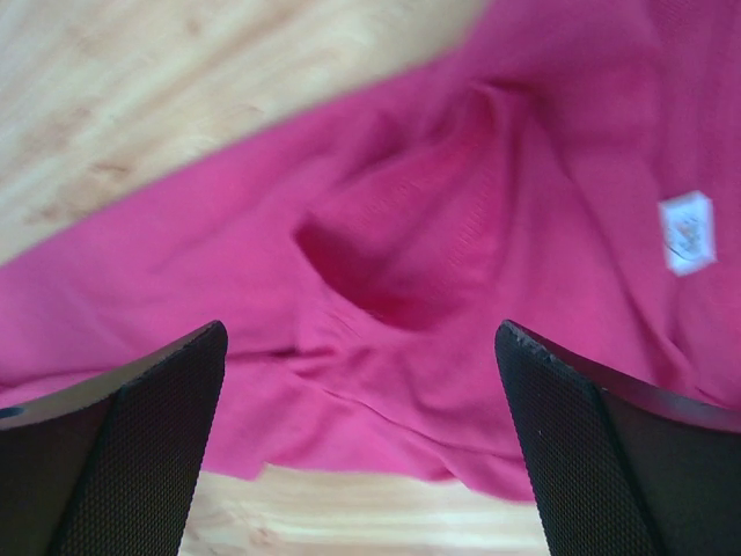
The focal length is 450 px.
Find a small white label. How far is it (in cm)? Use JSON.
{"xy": [688, 213], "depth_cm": 16.6}
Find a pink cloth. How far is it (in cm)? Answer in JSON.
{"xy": [361, 242], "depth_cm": 21.4}
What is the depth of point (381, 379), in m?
0.223
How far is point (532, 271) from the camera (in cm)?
18.9
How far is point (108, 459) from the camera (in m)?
0.082
